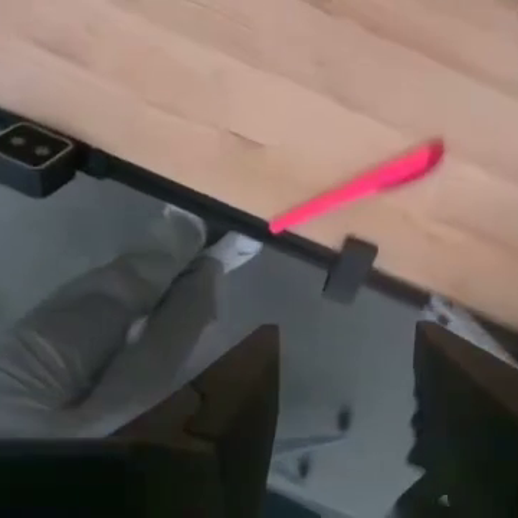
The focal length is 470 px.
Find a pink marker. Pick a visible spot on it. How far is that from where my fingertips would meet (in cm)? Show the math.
Where the fingertips would meet: at (350, 341), depth ≈ 10.9 cm
Pink marker: at (403, 170), depth ≈ 31.4 cm
Forward = object depth - fingertip depth = 31.4 - 10.9 = 20.5 cm
Right of the fingertips ≈ 5.6 cm
Down from the fingertips ≈ -8.1 cm
Straight-line distance = sqrt(forward^2 + right^2 + down^2) = sqrt(20.5^2 + 5.6^2 + (-8.1)^2) = 22.7 cm
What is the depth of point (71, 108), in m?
0.34
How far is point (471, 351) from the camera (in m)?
0.09
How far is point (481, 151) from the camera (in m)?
0.30
